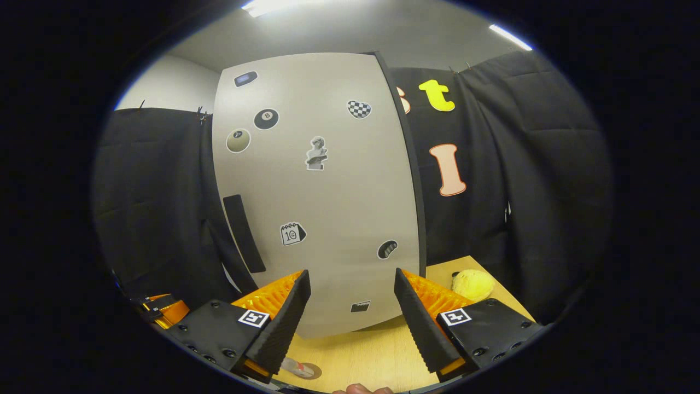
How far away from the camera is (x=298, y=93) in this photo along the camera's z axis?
0.24m

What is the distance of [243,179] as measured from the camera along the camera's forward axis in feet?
0.74

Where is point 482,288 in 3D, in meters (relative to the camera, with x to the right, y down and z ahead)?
(0.454, 0.344, 0.406)

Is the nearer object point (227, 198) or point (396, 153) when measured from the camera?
point (227, 198)

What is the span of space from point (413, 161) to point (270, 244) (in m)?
0.31

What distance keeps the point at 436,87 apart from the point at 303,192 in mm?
1145

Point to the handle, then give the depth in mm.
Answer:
[243,232], 224 mm

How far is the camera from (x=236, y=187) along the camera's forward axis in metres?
0.22

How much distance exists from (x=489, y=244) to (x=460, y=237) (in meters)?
0.22

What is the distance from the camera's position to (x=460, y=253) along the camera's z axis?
82.3 centimetres

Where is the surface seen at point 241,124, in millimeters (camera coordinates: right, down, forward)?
(-173, -138, 213)

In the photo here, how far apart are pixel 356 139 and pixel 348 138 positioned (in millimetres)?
14

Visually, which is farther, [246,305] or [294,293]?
[294,293]

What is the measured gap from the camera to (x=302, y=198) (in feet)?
0.85

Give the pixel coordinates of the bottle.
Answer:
(295,365)

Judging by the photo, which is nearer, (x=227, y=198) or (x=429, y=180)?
(x=227, y=198)

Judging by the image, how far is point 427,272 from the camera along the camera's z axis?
725 mm

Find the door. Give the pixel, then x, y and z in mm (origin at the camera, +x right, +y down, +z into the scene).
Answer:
(316,186), at (-53, -25, 268)

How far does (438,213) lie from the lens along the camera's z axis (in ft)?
2.68

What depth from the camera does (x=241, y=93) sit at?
20.3cm
